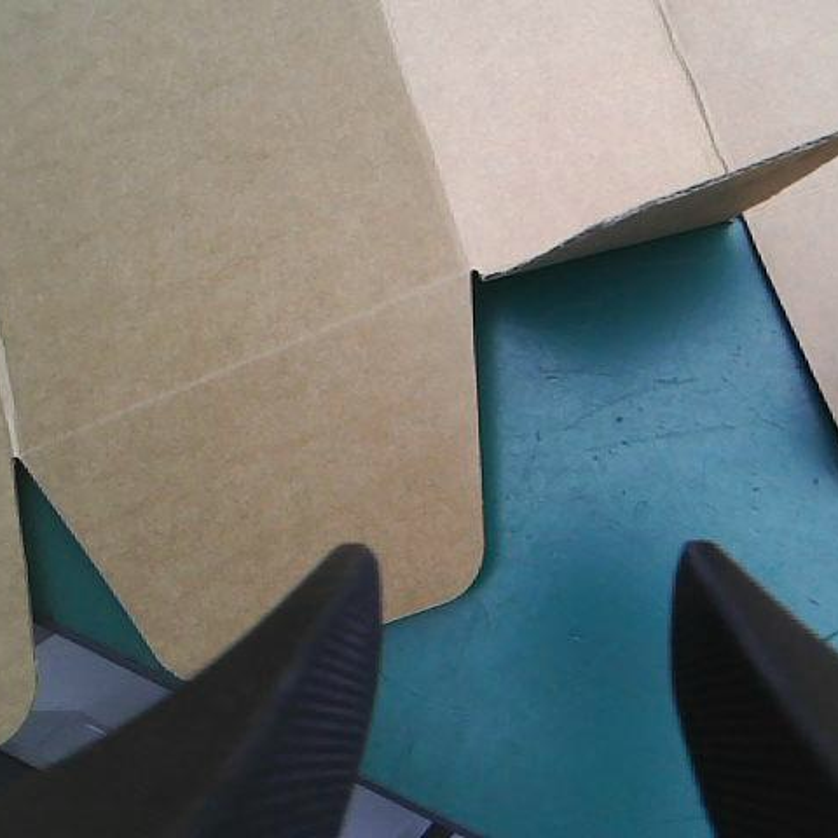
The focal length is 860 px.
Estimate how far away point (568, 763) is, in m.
0.279
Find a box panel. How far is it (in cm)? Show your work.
Location: (215, 227)
Opposite edges: (3, 353), (459, 248)
Apparent size = √((459 − 3)² + (353 − 248)²) = 468 px
Physical size ≈ 17.1 cm
Distance = focal length × physical size ÷ apparent size = 860 × 17.1 ÷ 468 = 31.4 cm
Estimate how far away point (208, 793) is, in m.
0.065
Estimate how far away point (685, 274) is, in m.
0.303
